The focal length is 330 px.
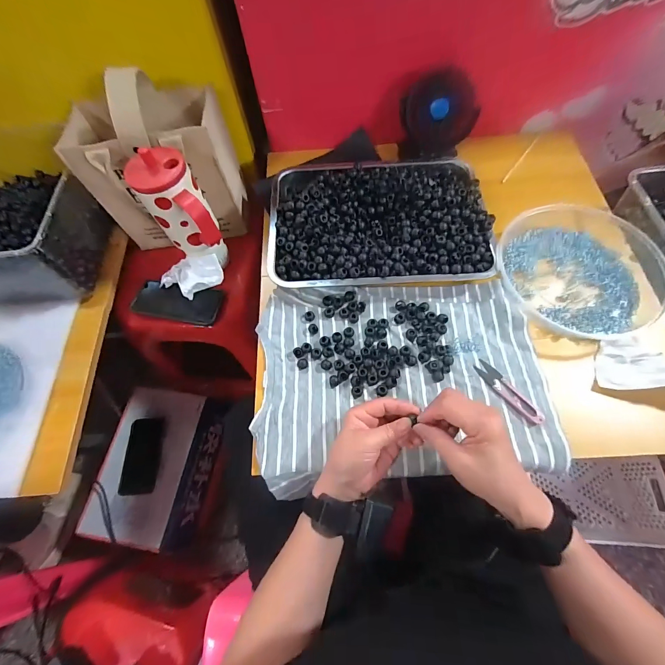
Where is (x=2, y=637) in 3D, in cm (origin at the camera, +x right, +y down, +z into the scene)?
(-78.3, 72.4, 78.2)

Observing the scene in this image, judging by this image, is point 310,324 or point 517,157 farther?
point 517,157

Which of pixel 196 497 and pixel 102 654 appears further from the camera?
pixel 196 497

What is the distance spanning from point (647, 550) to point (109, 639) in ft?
3.815

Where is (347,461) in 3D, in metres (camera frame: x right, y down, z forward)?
(0.017, 0.144, 0.368)

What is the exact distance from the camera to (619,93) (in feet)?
1.936

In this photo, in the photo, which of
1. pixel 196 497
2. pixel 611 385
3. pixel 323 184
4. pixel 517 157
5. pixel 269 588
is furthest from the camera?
pixel 196 497

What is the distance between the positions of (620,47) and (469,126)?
0.261 m

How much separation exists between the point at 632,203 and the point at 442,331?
1.278ft

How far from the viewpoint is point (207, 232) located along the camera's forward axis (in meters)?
0.504

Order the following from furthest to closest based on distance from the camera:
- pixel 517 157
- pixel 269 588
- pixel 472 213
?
pixel 517 157 → pixel 472 213 → pixel 269 588

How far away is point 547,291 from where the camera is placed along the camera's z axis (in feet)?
1.622

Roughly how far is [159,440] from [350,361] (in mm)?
591

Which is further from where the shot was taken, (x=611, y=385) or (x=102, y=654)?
(x=102, y=654)

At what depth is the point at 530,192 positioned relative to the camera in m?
0.586

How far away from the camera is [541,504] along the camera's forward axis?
0.308 meters

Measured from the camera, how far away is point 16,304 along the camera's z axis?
0.660 metres

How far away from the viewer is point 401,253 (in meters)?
0.486

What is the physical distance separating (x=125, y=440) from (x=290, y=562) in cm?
60.6

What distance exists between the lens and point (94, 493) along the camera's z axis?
0.727 m

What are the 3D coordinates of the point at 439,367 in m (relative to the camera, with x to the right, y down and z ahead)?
(0.148, 0.049, 0.456)

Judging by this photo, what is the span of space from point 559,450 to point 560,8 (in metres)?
0.623

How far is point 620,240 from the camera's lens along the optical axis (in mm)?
534
